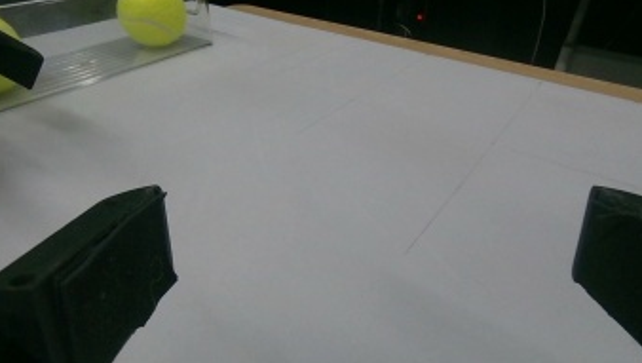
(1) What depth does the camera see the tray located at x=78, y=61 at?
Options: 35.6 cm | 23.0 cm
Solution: 35.6 cm
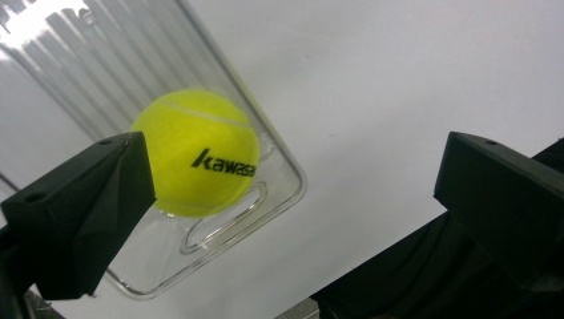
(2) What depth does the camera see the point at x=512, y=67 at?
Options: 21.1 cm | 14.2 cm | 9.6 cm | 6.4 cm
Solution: 21.1 cm
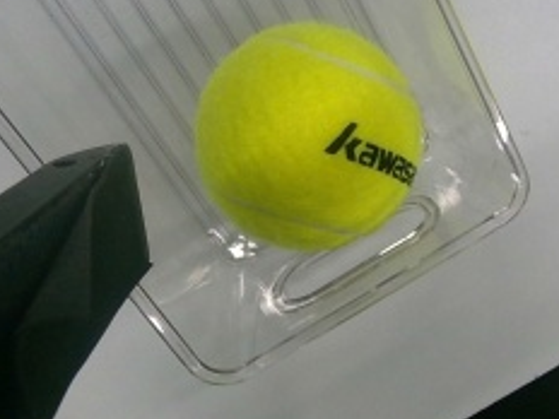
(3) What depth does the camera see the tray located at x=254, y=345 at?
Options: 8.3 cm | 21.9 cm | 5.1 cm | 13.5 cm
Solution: 21.9 cm
